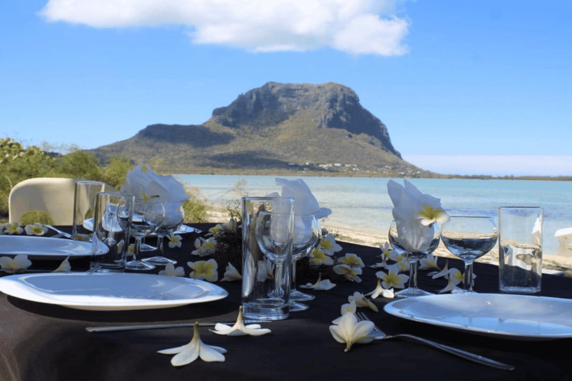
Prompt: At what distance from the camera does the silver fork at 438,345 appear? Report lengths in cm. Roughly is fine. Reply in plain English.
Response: 89 centimeters or so.

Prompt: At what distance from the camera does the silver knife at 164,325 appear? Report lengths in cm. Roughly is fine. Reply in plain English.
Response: 97 centimeters or so.

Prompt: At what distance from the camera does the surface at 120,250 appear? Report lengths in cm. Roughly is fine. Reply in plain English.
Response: 131 centimeters or so.

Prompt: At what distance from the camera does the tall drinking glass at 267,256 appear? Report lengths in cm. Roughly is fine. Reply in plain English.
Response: 100 centimeters or so.

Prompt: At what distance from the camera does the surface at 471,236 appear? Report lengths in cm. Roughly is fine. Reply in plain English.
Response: 121 centimeters or so.

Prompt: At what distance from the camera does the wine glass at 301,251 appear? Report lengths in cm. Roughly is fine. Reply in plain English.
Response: 114 centimeters or so.

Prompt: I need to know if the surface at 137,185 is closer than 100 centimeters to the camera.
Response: Nope.

